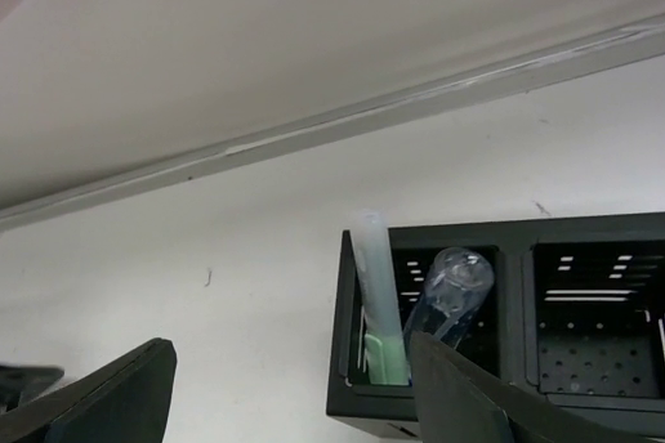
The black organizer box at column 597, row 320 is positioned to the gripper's right.
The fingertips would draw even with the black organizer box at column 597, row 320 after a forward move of 11.0 cm.
